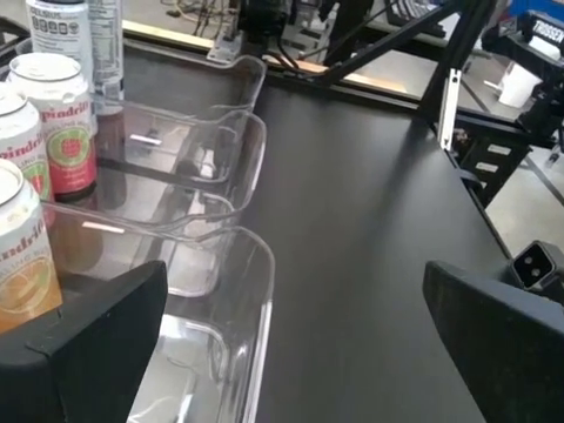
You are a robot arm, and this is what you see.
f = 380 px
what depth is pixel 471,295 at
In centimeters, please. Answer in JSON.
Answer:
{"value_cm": 8.9}
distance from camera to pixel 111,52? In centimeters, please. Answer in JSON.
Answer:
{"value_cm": 45.5}
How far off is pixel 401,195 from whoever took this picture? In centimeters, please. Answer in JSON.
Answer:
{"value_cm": 53.4}
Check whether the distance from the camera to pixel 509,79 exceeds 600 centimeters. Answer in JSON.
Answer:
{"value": false}
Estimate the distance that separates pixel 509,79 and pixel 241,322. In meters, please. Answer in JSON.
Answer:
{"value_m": 4.190}
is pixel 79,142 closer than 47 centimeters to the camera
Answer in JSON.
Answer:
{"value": true}
